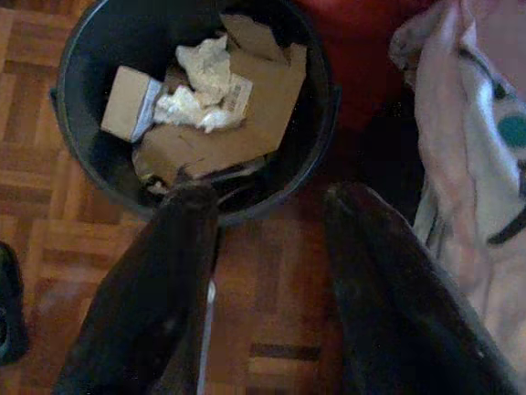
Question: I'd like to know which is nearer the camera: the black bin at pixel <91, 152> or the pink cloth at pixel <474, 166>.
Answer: In this photo, of the black bin at pixel <91, 152> and the pink cloth at pixel <474, 166>, the one closer to the camera is the pink cloth.

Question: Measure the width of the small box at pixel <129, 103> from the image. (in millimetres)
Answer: The width across the small box at pixel <129, 103> works out to 56 mm.

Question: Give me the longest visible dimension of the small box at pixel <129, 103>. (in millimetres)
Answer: Taking its longest dimension, the small box at pixel <129, 103> measures about 82 mm.

